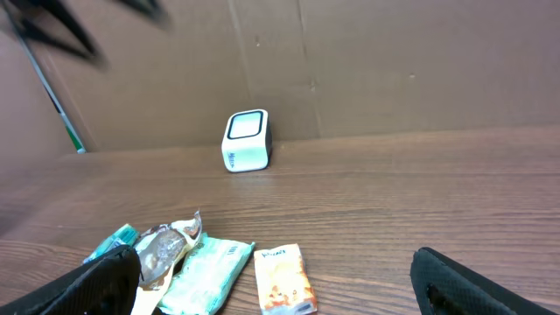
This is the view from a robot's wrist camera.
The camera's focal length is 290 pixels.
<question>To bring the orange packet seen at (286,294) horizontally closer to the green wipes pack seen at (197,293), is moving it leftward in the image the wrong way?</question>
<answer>no</answer>
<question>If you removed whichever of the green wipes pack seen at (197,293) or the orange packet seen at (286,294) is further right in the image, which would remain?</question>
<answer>the green wipes pack</answer>
